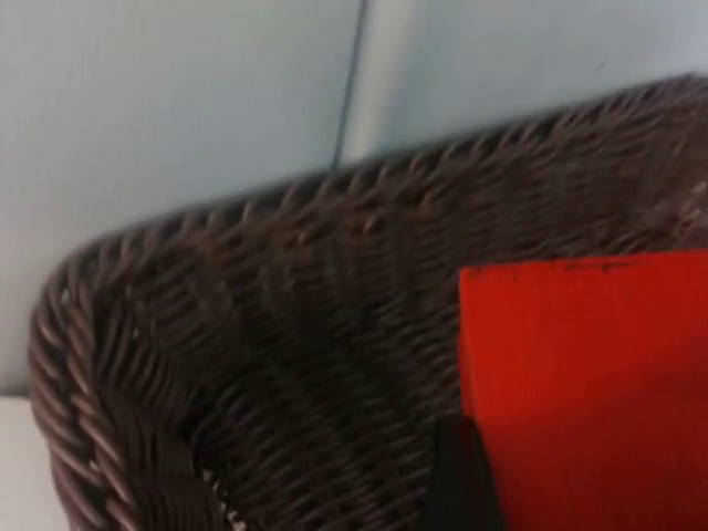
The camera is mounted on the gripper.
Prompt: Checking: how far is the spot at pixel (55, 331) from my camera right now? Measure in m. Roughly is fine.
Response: 0.17 meters.

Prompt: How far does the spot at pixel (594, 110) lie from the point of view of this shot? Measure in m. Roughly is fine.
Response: 0.25 meters.

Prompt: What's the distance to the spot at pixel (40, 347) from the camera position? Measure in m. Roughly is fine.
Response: 0.17 meters.

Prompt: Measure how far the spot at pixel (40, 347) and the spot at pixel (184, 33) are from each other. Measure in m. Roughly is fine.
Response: 0.08 meters.

